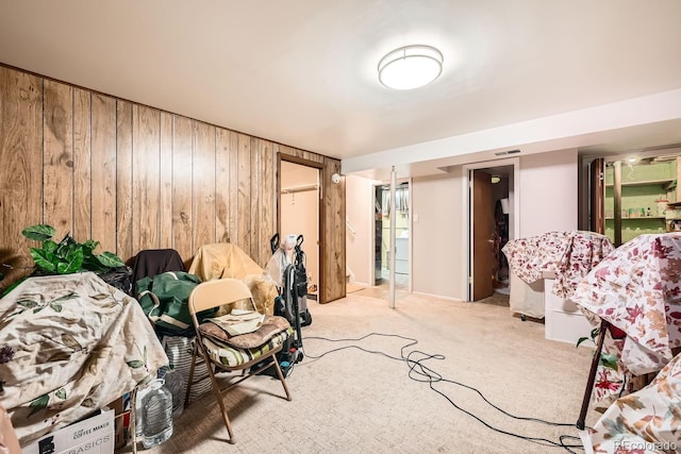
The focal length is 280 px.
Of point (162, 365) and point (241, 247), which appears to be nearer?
point (162, 365)

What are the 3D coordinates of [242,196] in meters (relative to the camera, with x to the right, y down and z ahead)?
(-1.09, -0.34, 3.08)

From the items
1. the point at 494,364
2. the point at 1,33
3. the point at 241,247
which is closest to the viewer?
the point at 1,33

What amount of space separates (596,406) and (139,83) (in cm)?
370

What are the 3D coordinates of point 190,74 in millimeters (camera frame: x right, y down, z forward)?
(-1023, -1041, 1907)

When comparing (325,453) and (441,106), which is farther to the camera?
(441,106)

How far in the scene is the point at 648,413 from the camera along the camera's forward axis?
759mm

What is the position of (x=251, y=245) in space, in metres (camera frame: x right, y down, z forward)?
(-1.01, 0.21, 3.17)

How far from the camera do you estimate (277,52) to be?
167 centimetres

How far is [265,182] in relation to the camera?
3.32m

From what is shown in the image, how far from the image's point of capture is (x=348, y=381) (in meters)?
2.04

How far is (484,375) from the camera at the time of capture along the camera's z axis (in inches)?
83.1

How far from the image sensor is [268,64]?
179 cm

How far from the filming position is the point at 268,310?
91.0 inches

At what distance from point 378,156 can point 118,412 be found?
3.59 m

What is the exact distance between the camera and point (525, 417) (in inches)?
64.7

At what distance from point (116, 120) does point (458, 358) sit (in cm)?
342

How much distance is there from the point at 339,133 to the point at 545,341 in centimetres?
298

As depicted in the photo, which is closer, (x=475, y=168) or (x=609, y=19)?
(x=609, y=19)

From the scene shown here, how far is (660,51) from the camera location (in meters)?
1.67

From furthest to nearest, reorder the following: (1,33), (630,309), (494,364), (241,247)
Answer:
(241,247) > (494,364) > (1,33) > (630,309)

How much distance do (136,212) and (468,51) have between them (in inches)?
107

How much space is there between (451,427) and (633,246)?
1.29 metres
